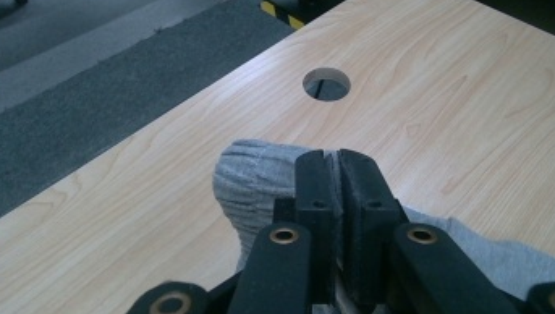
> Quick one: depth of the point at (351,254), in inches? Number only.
3.4
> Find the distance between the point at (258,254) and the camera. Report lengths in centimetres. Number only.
6.7
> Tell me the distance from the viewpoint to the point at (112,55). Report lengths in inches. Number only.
51.6
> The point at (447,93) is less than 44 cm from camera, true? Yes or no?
yes
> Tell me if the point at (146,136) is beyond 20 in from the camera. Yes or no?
no
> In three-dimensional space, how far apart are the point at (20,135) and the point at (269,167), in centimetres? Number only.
125.2
